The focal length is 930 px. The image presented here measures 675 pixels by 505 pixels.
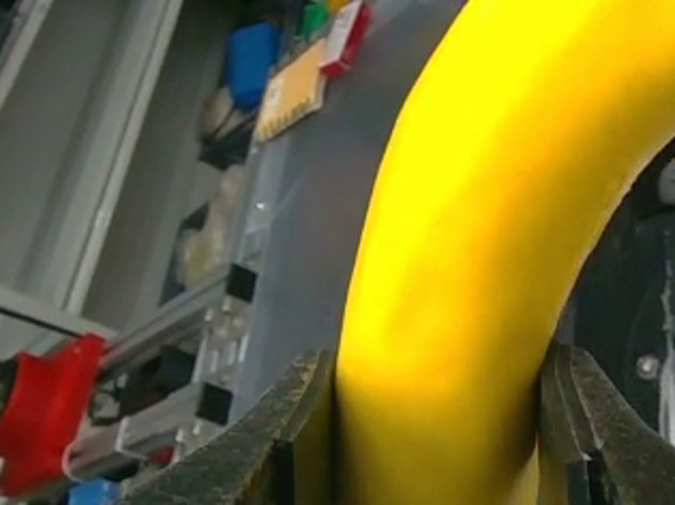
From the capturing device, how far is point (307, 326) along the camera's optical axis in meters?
0.74

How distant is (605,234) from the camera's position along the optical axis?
0.49 m

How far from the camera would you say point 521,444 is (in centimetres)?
13.2

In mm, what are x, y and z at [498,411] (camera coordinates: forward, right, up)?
(127, 22, -22)

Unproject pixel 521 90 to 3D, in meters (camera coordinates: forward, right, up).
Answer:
(0.112, 0.023, 0.020)

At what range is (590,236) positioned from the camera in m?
0.12

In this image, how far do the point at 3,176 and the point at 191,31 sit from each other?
0.87 metres

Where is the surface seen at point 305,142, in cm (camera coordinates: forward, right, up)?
(89.7, -2.7, 10.5)

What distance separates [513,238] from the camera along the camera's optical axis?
0.12m

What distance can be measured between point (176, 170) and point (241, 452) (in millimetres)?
2700

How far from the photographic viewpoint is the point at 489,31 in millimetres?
114

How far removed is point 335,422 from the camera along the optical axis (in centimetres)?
13.3

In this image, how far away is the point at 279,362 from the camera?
751mm

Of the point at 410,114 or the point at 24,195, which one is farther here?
the point at 24,195

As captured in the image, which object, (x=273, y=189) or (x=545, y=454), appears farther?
(x=273, y=189)

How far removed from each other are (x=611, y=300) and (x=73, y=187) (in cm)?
211.7

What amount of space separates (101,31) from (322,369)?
267.6cm

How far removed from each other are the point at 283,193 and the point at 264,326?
0.485ft

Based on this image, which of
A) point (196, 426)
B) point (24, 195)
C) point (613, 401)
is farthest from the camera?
point (24, 195)

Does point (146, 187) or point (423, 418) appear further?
point (146, 187)

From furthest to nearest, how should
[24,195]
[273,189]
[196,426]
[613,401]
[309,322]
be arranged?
[24,195], [273,189], [196,426], [309,322], [613,401]

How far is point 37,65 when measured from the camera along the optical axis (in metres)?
2.50
